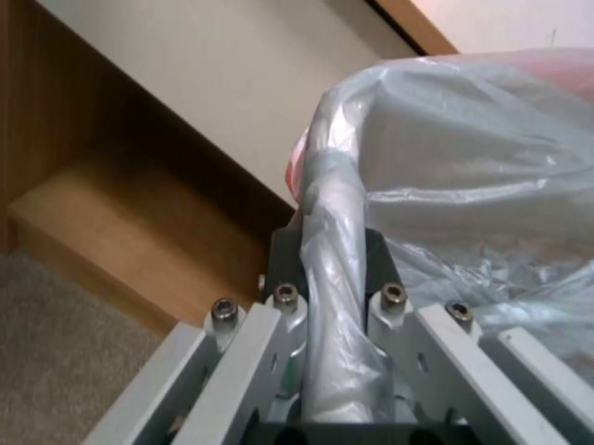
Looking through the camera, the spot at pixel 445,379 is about 8 centimeters away.
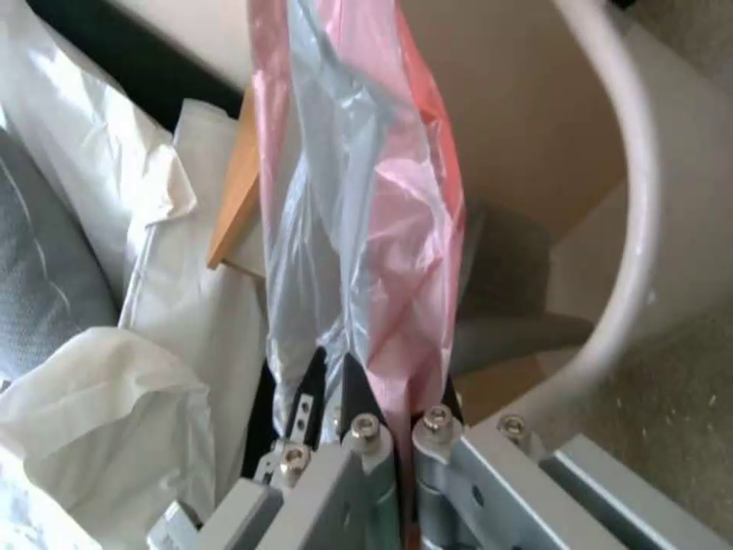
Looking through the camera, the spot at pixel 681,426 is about 38 centimeters away.
